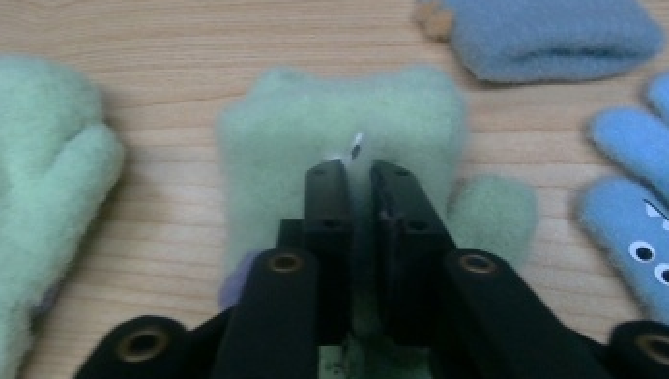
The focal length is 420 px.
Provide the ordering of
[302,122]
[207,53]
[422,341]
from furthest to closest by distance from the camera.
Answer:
[207,53]
[302,122]
[422,341]

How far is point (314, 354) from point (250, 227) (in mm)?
48

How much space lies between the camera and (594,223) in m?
0.114

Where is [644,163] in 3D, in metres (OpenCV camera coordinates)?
(0.085, -0.007, 0.118)

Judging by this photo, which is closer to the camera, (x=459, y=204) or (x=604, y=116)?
(x=459, y=204)

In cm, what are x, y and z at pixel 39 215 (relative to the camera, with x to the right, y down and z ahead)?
(-8.0, 0.7, 11.0)

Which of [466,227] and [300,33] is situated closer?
[466,227]

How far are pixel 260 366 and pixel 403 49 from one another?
5.21 inches

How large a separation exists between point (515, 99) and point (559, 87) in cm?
1.5

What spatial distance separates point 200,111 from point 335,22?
0.063m

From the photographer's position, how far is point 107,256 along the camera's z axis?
4.88 inches

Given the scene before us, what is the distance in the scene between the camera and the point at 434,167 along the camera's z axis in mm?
92

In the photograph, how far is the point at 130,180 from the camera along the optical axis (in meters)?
0.136

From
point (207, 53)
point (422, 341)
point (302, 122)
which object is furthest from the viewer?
point (207, 53)

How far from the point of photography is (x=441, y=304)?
0.069m

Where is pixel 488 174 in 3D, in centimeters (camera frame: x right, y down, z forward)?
(4.5, -0.4, 12.6)

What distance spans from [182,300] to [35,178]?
0.178ft

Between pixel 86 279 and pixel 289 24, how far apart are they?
0.383 feet

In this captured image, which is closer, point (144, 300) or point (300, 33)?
point (144, 300)

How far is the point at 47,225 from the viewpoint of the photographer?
10.9 cm

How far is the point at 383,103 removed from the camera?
93 millimetres

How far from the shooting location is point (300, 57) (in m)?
0.157

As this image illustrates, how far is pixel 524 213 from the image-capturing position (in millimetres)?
112
